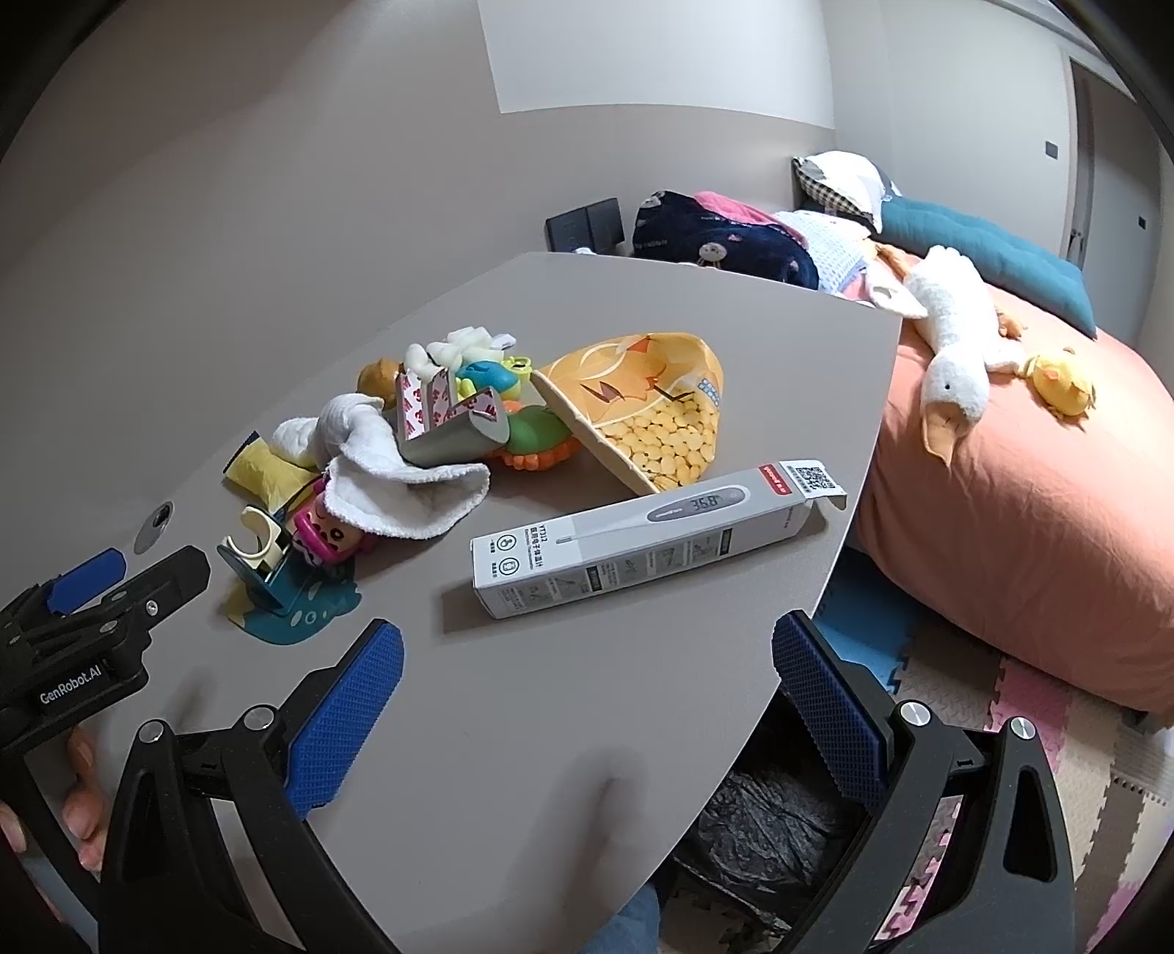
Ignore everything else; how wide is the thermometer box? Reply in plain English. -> Close to 3.4 centimetres.
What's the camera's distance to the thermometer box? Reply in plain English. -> It's 17.2 centimetres away.
